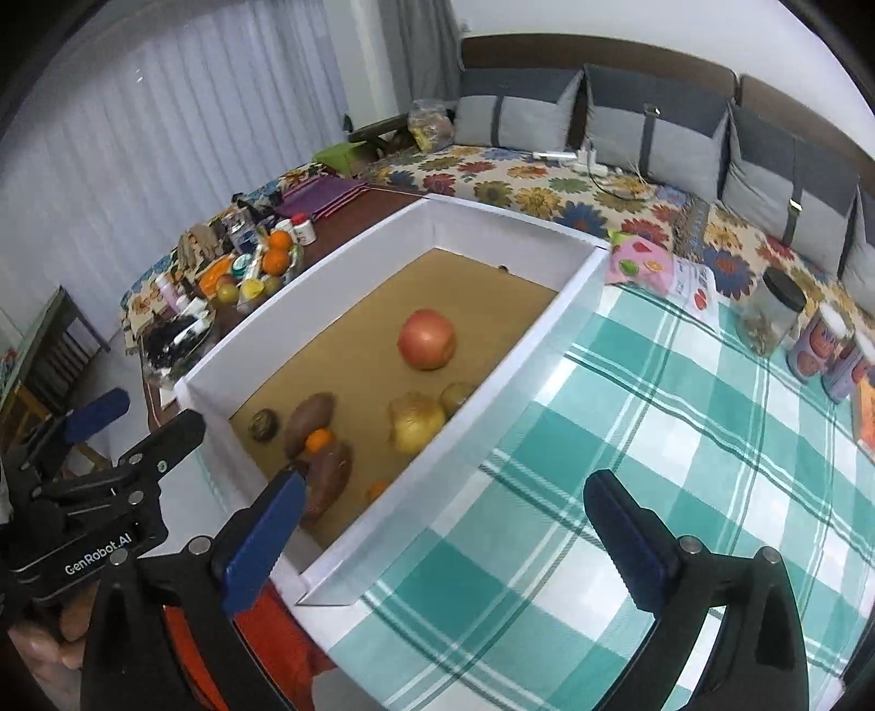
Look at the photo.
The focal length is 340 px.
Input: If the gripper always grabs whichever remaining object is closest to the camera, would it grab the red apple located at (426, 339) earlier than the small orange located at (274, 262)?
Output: Yes.
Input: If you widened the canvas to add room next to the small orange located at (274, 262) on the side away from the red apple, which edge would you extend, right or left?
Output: Left.
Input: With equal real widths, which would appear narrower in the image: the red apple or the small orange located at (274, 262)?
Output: The small orange.
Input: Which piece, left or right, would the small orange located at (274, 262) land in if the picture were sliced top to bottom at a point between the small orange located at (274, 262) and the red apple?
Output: Left.
